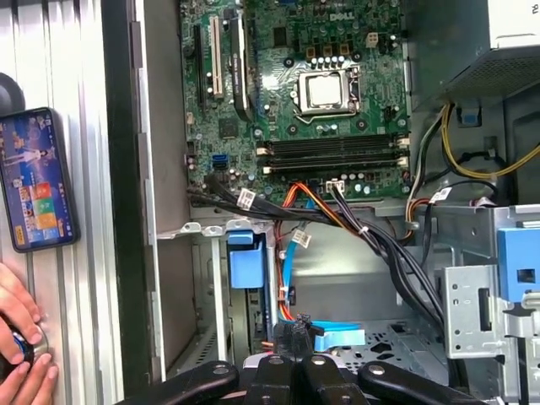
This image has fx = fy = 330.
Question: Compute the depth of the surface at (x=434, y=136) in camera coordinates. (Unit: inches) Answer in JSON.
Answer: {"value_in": 14.2}

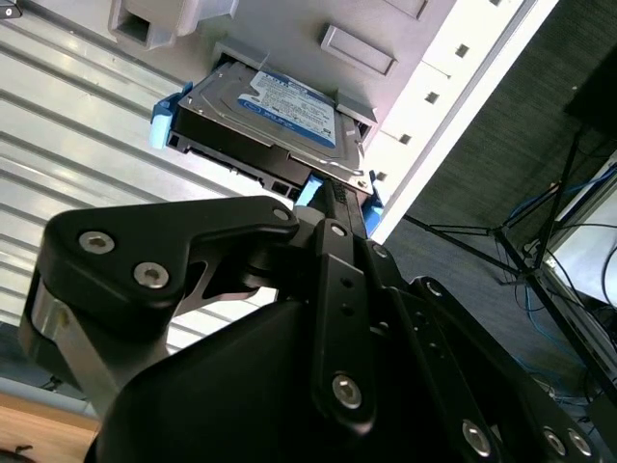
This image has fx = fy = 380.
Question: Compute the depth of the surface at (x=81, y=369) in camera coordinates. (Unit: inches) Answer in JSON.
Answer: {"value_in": 2.8}

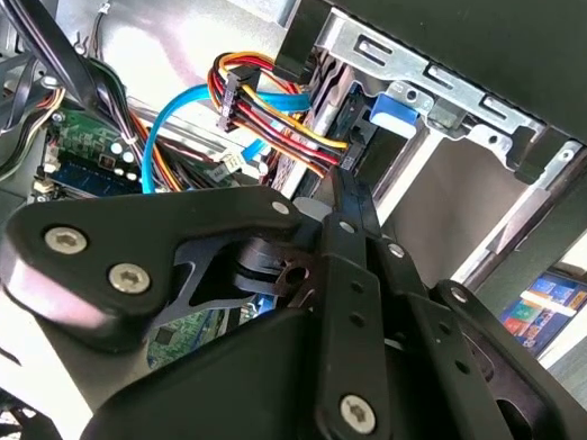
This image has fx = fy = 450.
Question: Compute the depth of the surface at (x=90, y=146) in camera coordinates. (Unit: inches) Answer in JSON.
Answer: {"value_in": 12.8}

